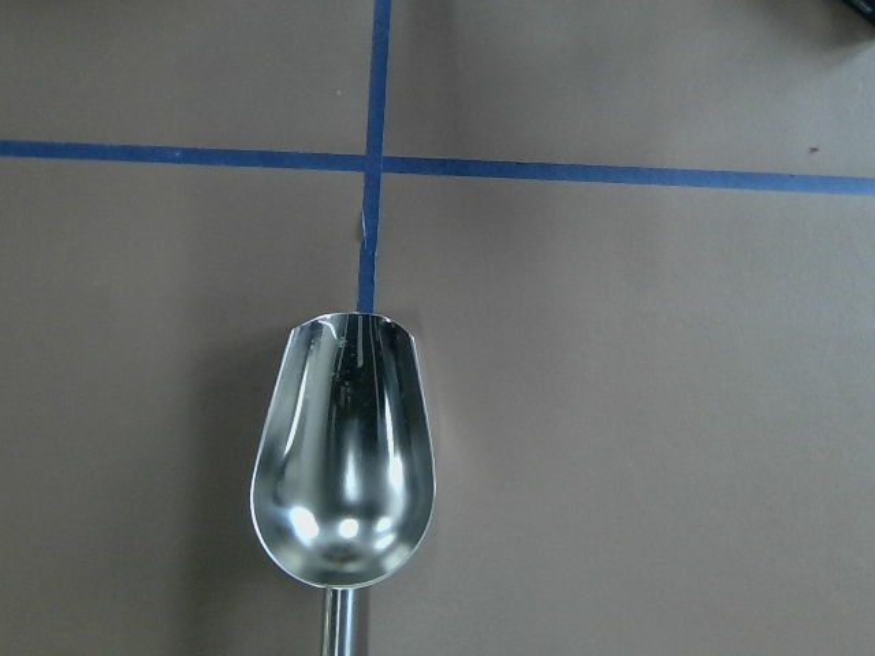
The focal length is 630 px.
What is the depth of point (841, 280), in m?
0.375
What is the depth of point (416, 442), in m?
0.352
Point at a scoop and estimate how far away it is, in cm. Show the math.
Pixel: (342, 495)
Endpoints: (324, 588), (376, 314)
Size in pixels = √((376 - 324)² + (588 - 314)²) = 279 px
Real size ≈ 15.0 cm
Distance = focal length · real size / size in pixels = 630 · 15.0 / 279 = 33.9 cm
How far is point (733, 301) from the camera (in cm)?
37.6
